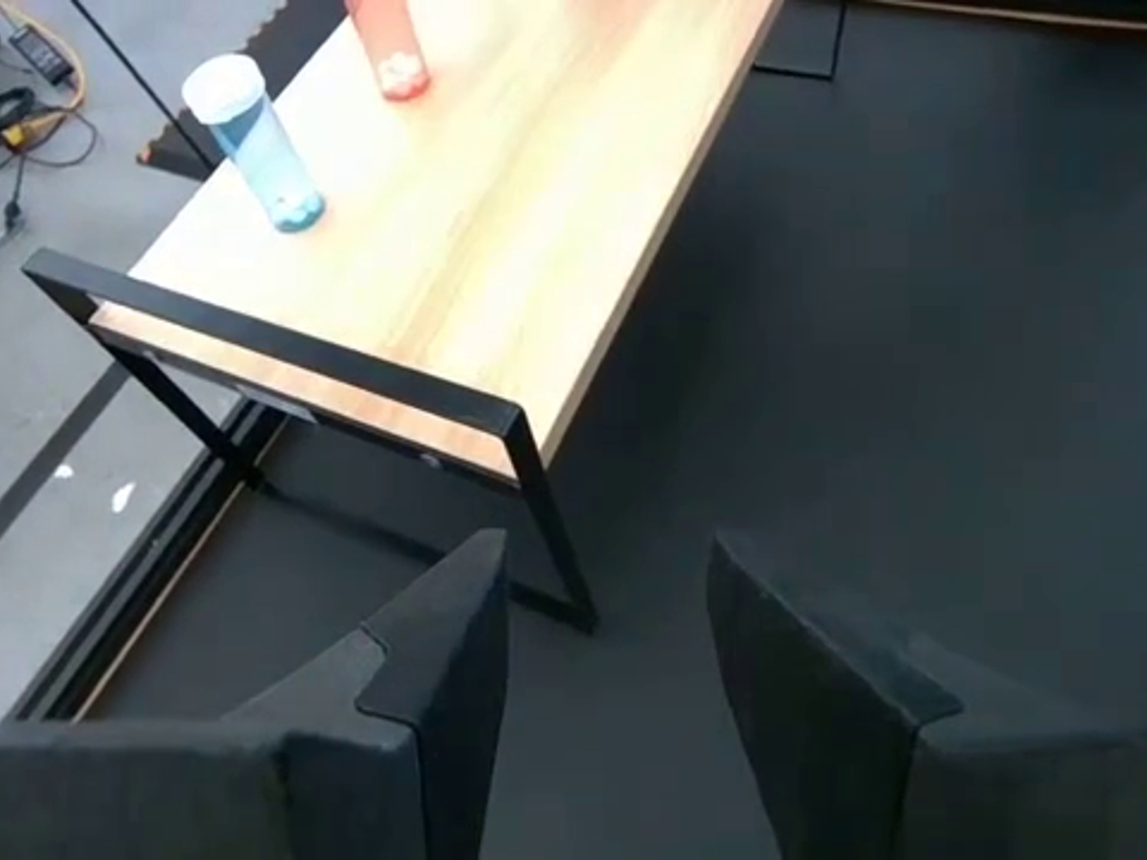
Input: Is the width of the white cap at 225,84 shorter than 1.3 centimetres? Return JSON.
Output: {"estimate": false}
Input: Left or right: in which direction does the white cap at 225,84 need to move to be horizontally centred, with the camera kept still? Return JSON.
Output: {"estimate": "right"}
